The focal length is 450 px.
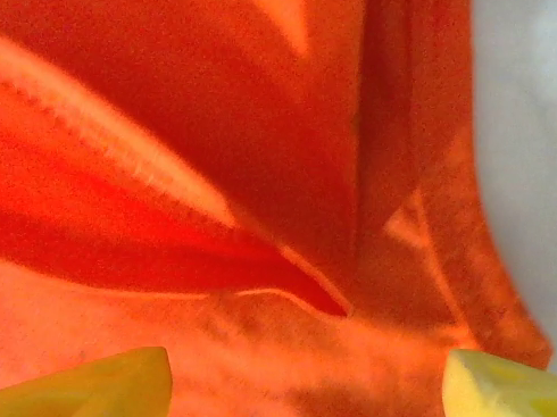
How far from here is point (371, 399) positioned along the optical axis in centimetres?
11.7

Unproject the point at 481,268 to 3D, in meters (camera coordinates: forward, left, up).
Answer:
(0.103, -0.048, -0.014)

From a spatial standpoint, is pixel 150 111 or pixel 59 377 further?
pixel 150 111

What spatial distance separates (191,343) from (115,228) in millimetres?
39

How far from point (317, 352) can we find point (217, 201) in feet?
0.158

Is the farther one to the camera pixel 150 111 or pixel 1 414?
pixel 150 111

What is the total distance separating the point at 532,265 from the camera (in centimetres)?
10.2

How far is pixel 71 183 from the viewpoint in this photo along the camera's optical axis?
0.425 ft

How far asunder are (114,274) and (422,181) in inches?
3.46

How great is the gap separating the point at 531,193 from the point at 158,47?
9.8 cm

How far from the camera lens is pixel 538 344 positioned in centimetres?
10.3

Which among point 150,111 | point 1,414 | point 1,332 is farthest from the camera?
point 1,332

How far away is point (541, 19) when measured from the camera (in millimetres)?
93

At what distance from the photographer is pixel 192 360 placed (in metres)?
0.130

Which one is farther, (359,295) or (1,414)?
(359,295)

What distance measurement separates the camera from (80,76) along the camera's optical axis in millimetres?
120

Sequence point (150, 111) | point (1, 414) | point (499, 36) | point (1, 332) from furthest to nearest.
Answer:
point (1, 332) > point (150, 111) > point (499, 36) > point (1, 414)

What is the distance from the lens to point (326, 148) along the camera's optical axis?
0.355ft

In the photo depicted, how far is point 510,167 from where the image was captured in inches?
3.92

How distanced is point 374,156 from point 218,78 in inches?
1.72

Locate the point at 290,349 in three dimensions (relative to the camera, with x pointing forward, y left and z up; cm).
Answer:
(12.1, -0.3, -3.8)

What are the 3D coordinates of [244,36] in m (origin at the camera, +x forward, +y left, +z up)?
(0.109, 0.008, 0.042)
